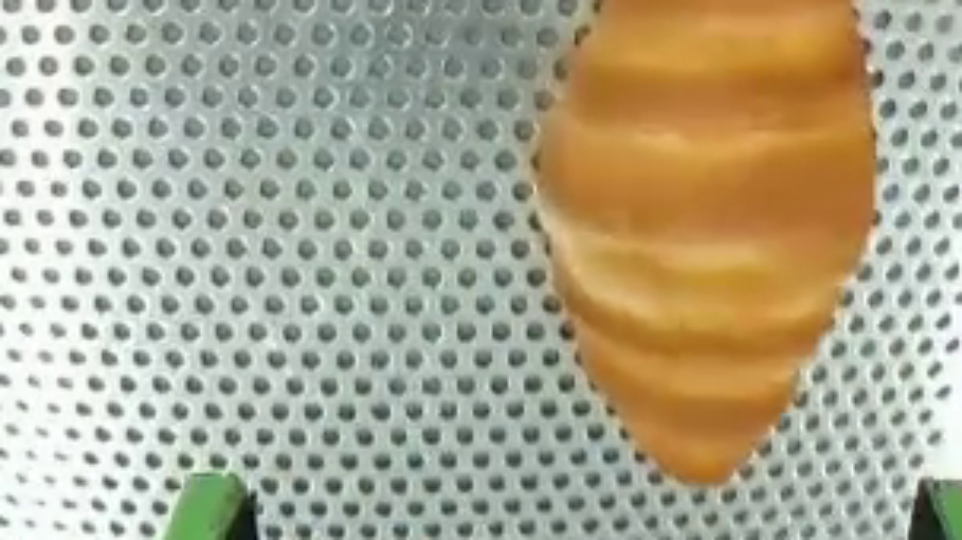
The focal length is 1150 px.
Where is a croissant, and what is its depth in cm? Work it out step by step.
Pixel: (709, 128)
Endpoints: (566, 81), (870, 212)
Apparent size = √((870 - 566)² + (212 - 81)²) = 331 px
Real size ≈ 6.6 cm
Distance = focal length · real size / apparent size = 1150 · 6.6 / 331 = 22.9 cm
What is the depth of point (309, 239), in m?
0.253
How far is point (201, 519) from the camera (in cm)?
12.2
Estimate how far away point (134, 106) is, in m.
0.238
